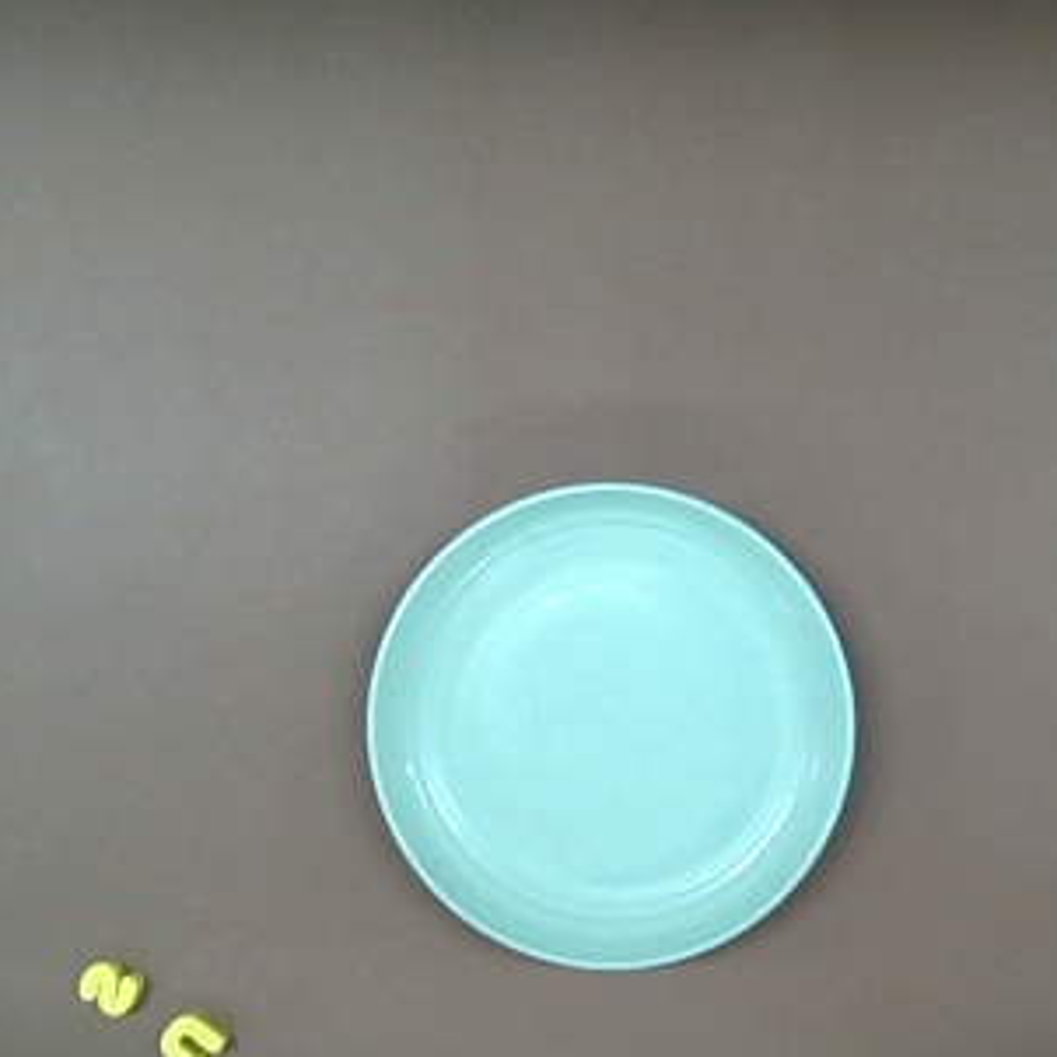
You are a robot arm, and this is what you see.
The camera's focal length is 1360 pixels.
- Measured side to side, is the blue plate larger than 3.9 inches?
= Yep
